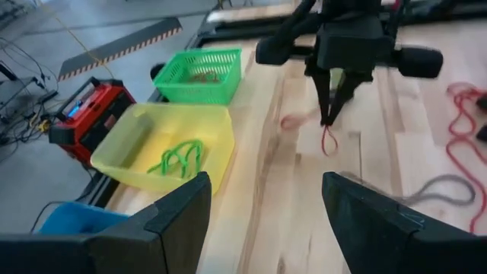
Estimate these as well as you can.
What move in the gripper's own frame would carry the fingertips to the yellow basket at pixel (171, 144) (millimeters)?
left 138 millimetres; down 98 millimetres; forward 296 millimetres
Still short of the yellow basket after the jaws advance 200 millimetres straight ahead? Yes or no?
yes
